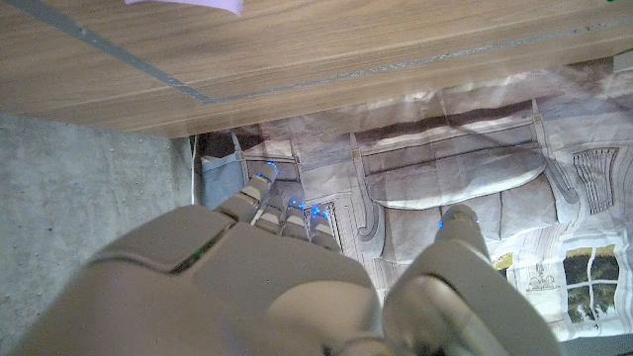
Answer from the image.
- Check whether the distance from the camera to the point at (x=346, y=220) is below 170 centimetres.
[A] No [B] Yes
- [B]
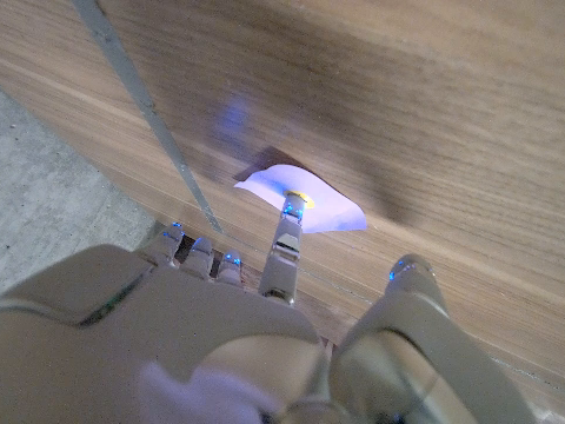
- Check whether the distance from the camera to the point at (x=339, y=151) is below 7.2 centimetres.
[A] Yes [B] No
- [B]
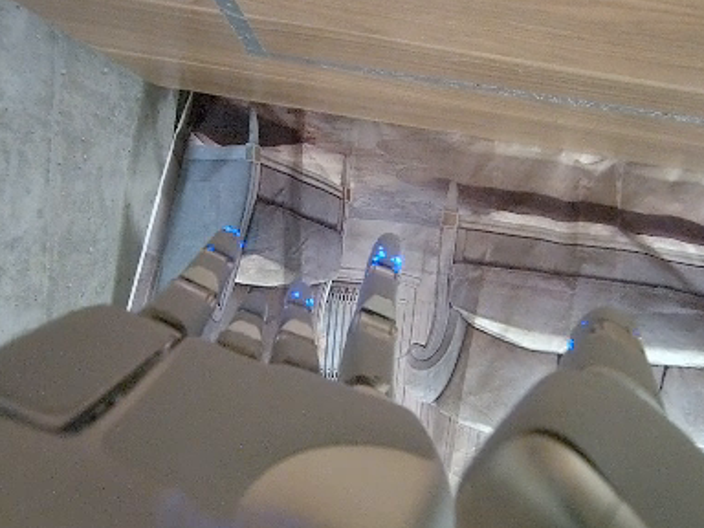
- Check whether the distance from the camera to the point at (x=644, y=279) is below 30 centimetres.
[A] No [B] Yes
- [A]
